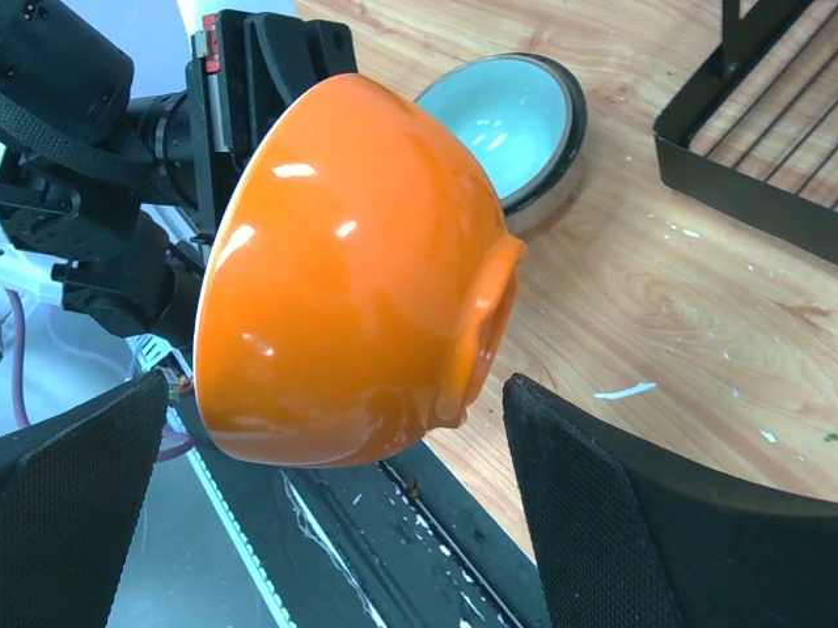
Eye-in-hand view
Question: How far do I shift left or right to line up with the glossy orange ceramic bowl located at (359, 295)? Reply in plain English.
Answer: The side-to-side move that centers the gripper on the glossy orange ceramic bowl is 0.7 cm to the right.

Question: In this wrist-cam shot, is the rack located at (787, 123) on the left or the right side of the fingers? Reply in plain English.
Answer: Relative to my fingers, the rack located at (787, 123) is on my right.

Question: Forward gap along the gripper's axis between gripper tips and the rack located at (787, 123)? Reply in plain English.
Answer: The approach depth from the fingertips to the rack located at (787, 123) is about 22.3 cm.

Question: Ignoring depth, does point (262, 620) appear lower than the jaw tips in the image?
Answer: Yes.

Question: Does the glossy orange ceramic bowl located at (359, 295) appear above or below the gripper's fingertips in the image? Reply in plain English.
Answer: The glossy orange ceramic bowl located at (359, 295) appears above the gripper's fingertips in the image.

